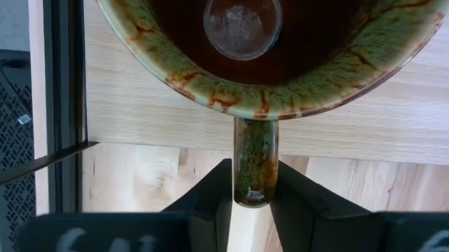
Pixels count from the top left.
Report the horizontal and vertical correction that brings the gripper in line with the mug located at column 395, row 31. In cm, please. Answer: Move the gripper 4.0 centimeters right and 6.0 centimeters up.
